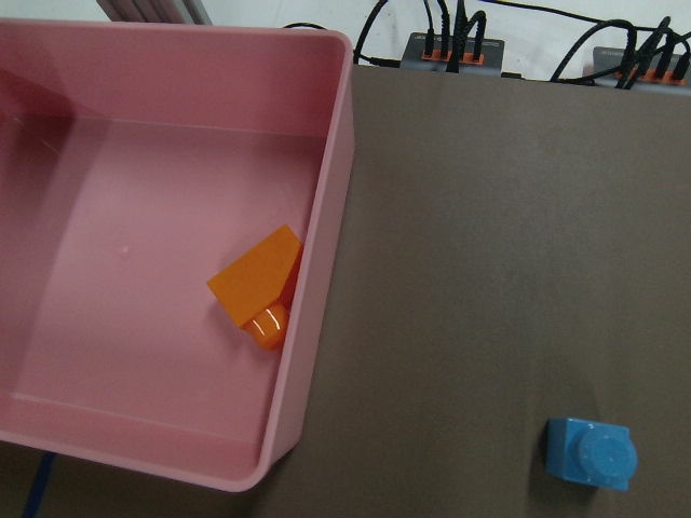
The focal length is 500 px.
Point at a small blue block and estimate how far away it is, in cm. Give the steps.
Position in the image: (588, 452)
Edge pixels: (585, 484), (596, 422)
Apparent size = √((596 − 585)² + (484 − 422)²) = 63 px
Real size ≈ 3.1 cm
Depth = focal length × real size ÷ apparent size = 500 × 3.1 ÷ 63 = 24.6 cm
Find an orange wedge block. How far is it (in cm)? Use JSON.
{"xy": [253, 288], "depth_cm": 31.1}
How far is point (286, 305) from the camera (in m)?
0.315
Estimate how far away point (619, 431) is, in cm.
25.2
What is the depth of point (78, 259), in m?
0.367
